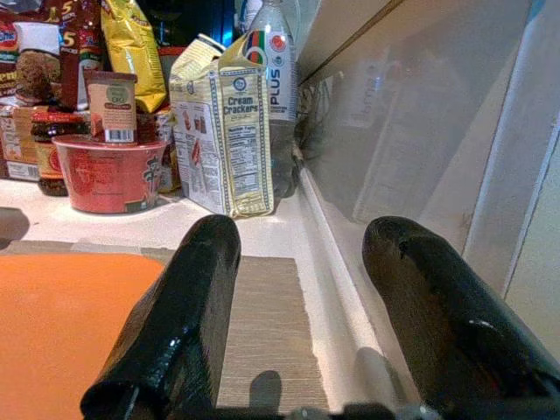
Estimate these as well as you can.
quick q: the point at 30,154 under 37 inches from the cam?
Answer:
yes
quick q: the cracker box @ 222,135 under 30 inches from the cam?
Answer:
yes
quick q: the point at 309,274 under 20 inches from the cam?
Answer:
yes
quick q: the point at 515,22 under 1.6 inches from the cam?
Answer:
no
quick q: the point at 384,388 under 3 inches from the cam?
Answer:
no
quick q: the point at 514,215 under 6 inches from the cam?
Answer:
yes
